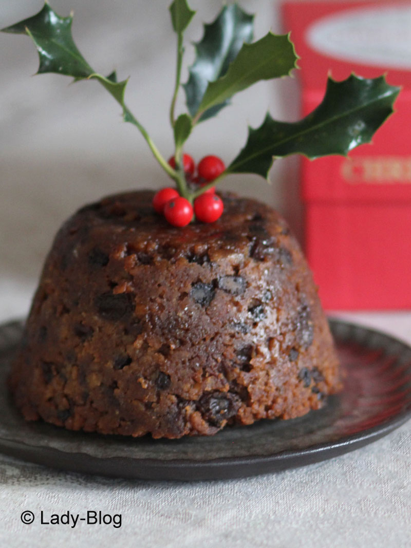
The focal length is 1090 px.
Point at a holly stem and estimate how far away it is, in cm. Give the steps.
Pixel: (176, 78)
Edges: (172, 126), (182, 34)
Apparent span = sqrt((182 - 172)^2 + (126 - 34)^2) = 93 px
Real span ≈ 2.7 cm
Distance from the camera = focal length * real span / apparent span = 1090 * 2.7 / 93 = 31.6 cm
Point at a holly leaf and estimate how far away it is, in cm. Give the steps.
Pixel: (320, 127)
Edges: (227, 169), (399, 89)
Apparent span = sqrt((399 - 227)^2 + (169 - 89)^2) = 190 px
Real span ≈ 5.5 cm
Distance from the camera = focal length * real span / apparent span = 1090 * 5.5 / 190 = 31.6 cm
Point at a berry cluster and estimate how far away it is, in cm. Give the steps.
Pixel: (195, 182)
Edges: (170, 223), (219, 157)
Apparent span = sqrt((219 - 170)^2 + (223 - 157)^2) = 82 px
Real span ≈ 2.4 cm
Distance from the camera = focal length * real span / apparent span = 1090 * 2.4 / 82 = 31.9 cm
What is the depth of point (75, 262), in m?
0.317
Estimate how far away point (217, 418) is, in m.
0.305
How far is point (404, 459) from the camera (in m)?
0.309
